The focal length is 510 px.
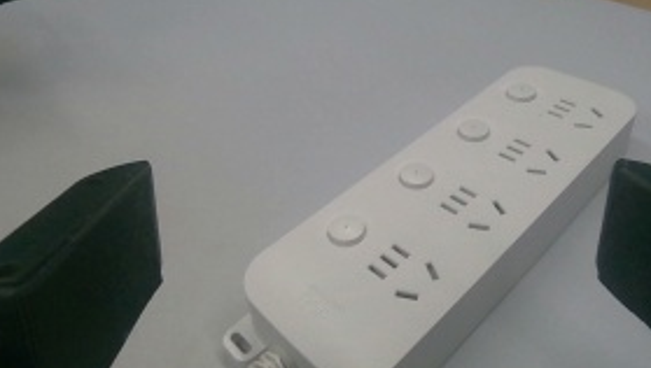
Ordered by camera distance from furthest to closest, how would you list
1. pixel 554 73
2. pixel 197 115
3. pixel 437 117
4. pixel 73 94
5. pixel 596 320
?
pixel 73 94
pixel 197 115
pixel 437 117
pixel 554 73
pixel 596 320

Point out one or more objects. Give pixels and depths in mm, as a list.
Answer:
- power strip (437, 222): 197 mm

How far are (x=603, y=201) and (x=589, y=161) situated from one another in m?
0.037

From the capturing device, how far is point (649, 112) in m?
0.287

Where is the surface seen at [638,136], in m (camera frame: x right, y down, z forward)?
(0.170, -0.026, 0.273)

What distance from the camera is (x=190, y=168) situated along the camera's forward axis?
28.3 cm

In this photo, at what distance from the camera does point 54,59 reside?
40.0 cm

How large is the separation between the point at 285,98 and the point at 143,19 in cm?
20.3

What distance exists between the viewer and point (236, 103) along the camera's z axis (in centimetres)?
32.9

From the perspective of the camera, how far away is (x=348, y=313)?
0.562ft

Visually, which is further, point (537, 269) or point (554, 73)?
point (554, 73)

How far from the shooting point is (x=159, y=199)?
26.7 centimetres

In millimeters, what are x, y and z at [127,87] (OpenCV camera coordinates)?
(-141, -69, 356)

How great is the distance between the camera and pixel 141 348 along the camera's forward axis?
0.669 ft

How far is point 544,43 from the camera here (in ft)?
1.161

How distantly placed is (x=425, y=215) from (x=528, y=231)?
1.52 inches

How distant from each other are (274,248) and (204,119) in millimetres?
151

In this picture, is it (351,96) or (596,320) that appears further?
(351,96)
